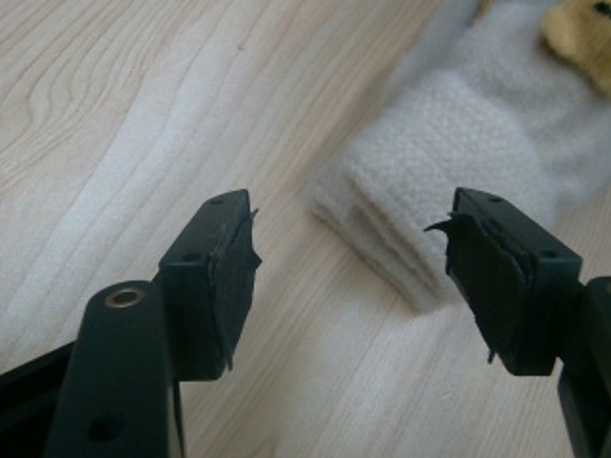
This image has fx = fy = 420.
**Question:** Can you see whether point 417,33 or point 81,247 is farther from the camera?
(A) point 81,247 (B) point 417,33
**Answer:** B

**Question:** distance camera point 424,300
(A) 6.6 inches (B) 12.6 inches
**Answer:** A

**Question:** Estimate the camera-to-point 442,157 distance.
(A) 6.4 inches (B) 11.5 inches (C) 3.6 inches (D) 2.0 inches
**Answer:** A

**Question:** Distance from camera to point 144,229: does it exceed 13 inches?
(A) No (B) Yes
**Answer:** A

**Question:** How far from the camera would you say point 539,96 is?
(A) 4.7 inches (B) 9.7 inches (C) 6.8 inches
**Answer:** C

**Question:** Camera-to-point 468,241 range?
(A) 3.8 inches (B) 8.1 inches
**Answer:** A

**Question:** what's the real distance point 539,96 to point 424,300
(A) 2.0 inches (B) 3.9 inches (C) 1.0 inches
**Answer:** B

